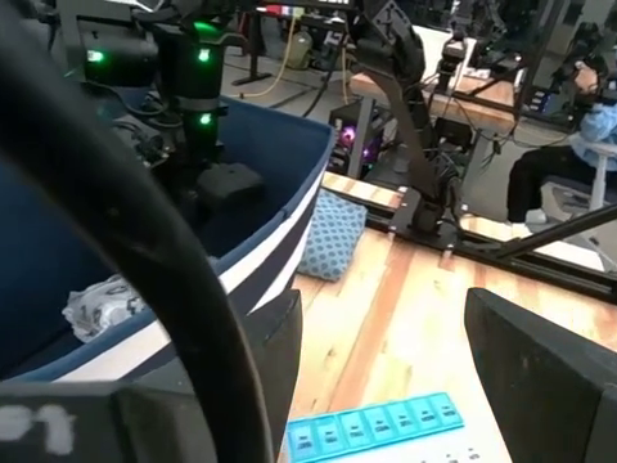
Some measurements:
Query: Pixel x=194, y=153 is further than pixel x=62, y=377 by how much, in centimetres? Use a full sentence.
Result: Pixel x=194, y=153 is more remote from the camera than pixel x=62, y=377 by 25.7 centimetres.
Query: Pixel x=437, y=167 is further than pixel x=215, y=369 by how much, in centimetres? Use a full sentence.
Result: Pixel x=437, y=167 is more remote from the camera than pixel x=215, y=369 by 60.1 centimetres.
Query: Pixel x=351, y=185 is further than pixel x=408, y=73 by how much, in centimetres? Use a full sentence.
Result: Pixel x=351, y=185 is more remote from the camera than pixel x=408, y=73 by 45.8 centimetres.
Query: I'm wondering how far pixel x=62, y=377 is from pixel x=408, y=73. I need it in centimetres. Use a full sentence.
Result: As the crow flies, pixel x=408, y=73 to pixel x=62, y=377 is 47.2 centimetres.
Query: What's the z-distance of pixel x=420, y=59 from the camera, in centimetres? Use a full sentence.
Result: From where the picture was taken, pixel x=420, y=59 is about 49.8 centimetres away.
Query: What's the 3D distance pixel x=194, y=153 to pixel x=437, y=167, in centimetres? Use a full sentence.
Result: The 3D distance between pixel x=194, y=153 and pixel x=437, y=167 comes to 39.3 centimetres.
